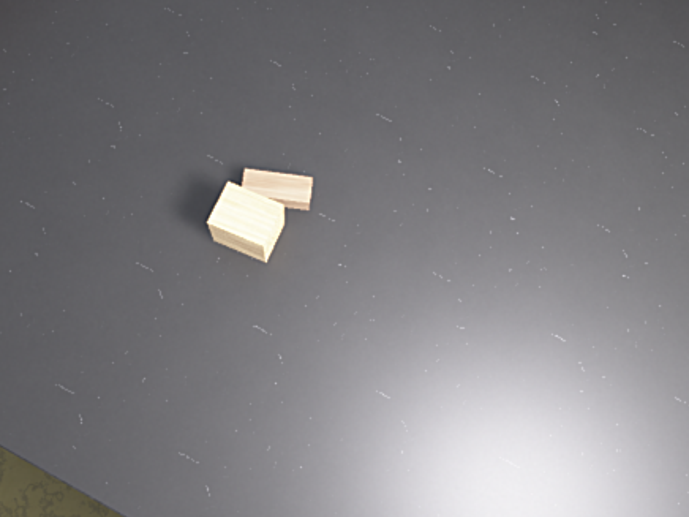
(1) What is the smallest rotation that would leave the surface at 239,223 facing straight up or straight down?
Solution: 1°
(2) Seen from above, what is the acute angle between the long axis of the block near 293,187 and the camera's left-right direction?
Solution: 6°
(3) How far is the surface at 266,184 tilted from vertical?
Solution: 90°
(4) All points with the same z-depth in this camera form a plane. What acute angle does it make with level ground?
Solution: 17°
